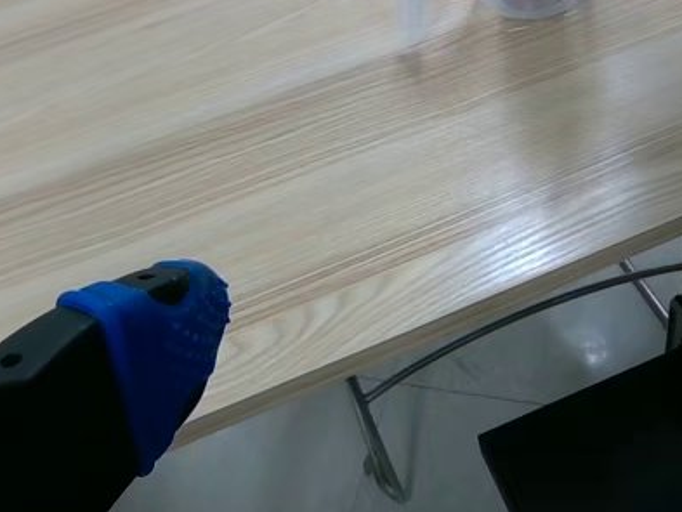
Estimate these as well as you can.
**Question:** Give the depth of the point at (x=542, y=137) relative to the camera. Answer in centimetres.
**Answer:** 36.2 centimeters

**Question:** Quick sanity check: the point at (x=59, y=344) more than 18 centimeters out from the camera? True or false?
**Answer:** false

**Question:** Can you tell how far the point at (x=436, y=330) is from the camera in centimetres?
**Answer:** 31.1 centimeters

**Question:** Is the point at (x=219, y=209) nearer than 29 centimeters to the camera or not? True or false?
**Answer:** false

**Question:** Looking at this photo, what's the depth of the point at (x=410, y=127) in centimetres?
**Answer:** 39.1 centimeters

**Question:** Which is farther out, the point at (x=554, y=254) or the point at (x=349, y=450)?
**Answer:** the point at (x=349, y=450)

